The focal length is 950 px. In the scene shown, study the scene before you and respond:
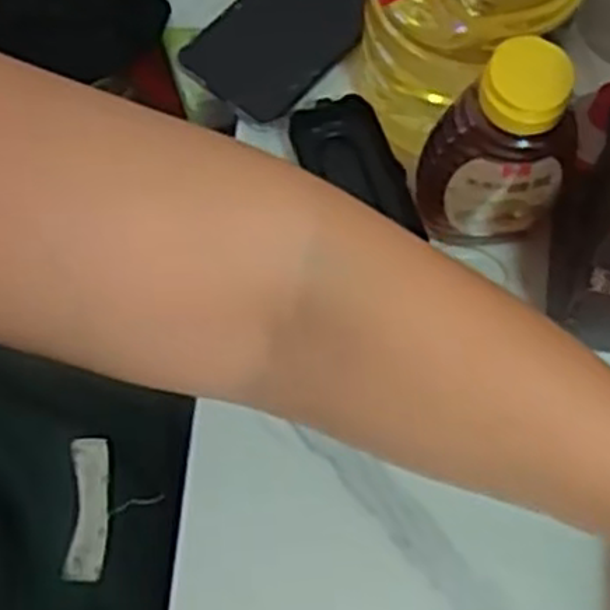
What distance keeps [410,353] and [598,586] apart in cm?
22.5

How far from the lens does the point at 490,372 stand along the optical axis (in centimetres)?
32.5

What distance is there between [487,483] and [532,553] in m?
0.143

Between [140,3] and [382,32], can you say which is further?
[140,3]

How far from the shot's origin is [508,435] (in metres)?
0.334

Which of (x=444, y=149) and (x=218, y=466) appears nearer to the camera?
(x=444, y=149)

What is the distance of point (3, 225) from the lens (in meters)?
0.256

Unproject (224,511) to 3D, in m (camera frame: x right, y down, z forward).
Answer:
(-0.040, 0.103, 0.503)

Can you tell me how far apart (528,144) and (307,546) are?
0.230 m

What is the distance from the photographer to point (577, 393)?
33.2 cm

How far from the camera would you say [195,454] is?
508mm

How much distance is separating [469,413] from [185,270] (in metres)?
0.113

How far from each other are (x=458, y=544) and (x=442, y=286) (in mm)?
212

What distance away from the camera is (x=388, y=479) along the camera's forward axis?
498mm

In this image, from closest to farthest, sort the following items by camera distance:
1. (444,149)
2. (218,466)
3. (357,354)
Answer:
1. (357,354)
2. (444,149)
3. (218,466)

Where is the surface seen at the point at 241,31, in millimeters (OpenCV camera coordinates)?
(-39, -168, 569)

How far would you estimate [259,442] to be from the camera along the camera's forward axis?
507 millimetres

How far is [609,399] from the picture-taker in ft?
1.100

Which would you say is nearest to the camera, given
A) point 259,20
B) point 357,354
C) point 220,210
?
point 220,210

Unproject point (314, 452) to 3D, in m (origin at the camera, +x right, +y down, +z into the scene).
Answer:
(0.006, 0.075, 0.505)

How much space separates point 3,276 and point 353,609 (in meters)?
0.290

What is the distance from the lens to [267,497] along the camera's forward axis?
1.651ft
